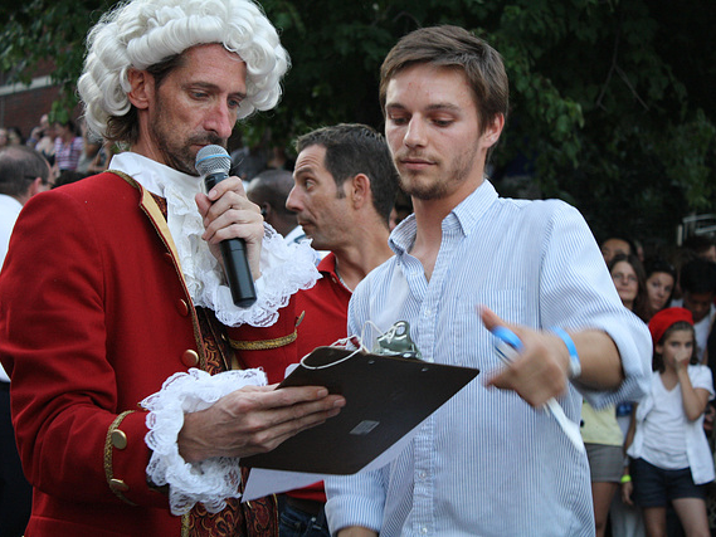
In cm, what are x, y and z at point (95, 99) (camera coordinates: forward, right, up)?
(253, -75, 48)

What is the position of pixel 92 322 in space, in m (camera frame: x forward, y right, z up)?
(2.11, -0.63, -0.13)

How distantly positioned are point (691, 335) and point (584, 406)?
0.93 m

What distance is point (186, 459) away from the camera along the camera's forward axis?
6.57ft

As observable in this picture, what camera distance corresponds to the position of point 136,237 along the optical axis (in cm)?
231

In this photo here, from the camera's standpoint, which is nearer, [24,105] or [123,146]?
[123,146]

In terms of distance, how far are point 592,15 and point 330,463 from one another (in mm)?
6187

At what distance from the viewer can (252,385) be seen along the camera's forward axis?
203cm

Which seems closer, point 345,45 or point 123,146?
point 123,146

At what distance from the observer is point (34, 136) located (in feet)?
45.3

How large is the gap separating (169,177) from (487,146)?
0.93 meters

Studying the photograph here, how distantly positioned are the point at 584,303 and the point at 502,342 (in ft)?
1.40

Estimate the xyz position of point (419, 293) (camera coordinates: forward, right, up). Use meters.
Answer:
(2.50, 0.17, -0.07)

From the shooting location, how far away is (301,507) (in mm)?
3494

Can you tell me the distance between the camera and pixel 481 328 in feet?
7.62

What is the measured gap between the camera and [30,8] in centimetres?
825

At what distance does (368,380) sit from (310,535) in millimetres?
1772

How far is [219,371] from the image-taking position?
233 cm

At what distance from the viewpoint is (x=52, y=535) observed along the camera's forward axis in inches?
84.0

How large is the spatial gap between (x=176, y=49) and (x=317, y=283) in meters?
1.66

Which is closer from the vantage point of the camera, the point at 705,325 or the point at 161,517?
the point at 161,517

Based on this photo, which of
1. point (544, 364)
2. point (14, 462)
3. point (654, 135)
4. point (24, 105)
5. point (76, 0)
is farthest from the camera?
point (24, 105)

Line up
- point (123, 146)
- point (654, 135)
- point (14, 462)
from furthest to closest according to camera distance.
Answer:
point (654, 135), point (14, 462), point (123, 146)
